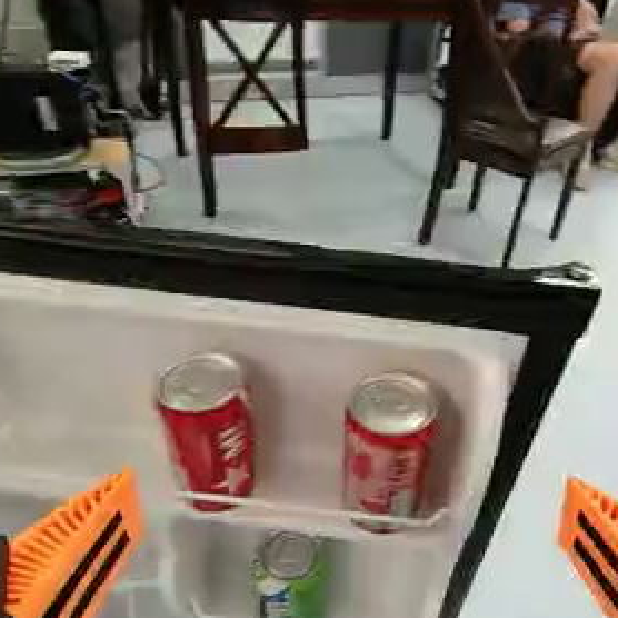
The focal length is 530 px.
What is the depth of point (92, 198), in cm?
160.5
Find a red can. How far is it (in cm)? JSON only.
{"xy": [205, 405], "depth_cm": 30.9}
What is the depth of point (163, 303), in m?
0.316
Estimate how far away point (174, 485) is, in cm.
36.9
